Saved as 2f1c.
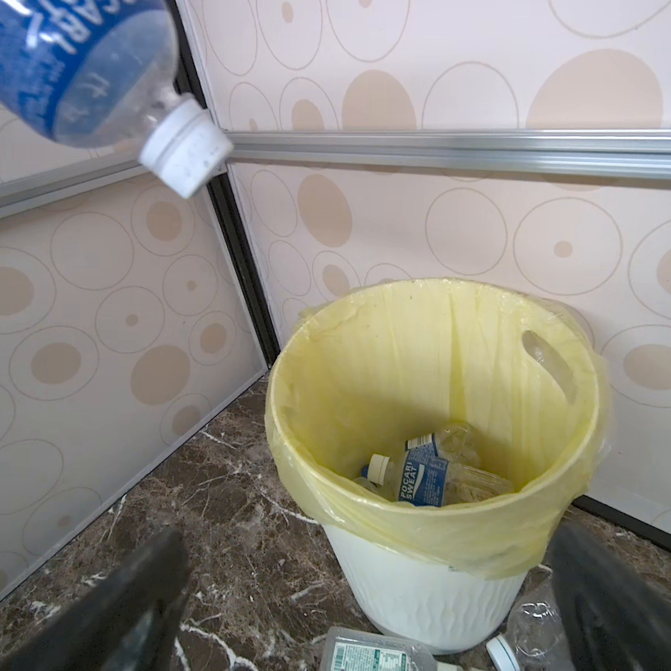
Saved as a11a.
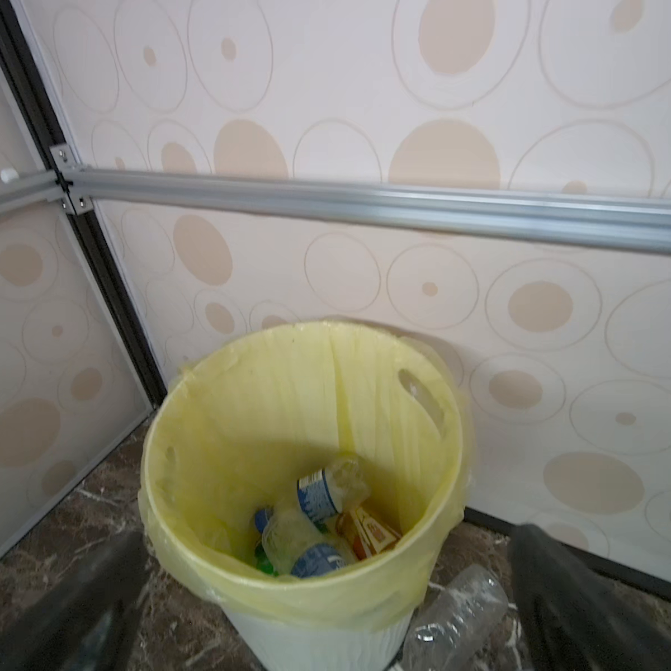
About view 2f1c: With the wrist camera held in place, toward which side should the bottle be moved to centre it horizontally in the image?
Right.

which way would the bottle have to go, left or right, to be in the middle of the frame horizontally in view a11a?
Left.

